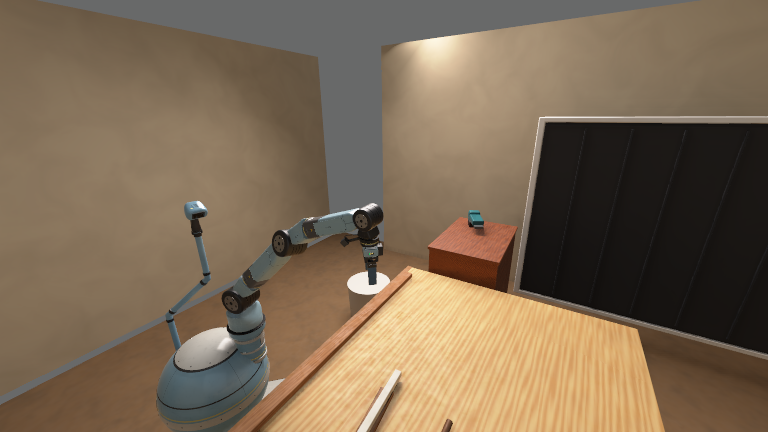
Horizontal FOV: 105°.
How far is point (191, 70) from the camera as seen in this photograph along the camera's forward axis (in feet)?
9.264

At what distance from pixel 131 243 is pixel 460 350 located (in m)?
2.887

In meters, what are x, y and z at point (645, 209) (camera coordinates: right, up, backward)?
(1.909, 0.047, -2.185)

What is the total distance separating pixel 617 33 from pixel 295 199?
3.800m

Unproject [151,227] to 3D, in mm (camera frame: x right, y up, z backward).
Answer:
(-2137, -106, -2751)

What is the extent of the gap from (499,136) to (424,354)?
2.445m

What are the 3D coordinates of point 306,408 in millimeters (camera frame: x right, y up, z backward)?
(-304, -754, -1173)

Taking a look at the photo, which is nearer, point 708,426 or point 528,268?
point 708,426

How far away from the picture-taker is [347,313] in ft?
9.689

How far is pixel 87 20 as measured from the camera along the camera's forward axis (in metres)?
2.192

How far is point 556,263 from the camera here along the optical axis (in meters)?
2.611

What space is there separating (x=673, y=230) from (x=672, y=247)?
130 millimetres

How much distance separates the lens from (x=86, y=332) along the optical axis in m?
2.475

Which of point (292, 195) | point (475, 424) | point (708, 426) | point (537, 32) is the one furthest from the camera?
point (292, 195)

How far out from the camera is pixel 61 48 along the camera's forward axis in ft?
6.910

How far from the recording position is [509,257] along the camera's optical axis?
243.0 centimetres

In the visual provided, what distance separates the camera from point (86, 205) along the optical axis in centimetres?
234.9

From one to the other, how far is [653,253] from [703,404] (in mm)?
1015

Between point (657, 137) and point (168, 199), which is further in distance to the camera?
point (168, 199)

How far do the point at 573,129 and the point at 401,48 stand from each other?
2058 millimetres

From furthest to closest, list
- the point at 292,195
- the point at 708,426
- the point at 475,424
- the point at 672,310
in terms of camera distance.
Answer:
1. the point at 292,195
2. the point at 672,310
3. the point at 708,426
4. the point at 475,424

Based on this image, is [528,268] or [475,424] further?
[528,268]

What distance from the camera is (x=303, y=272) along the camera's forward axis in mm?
3723
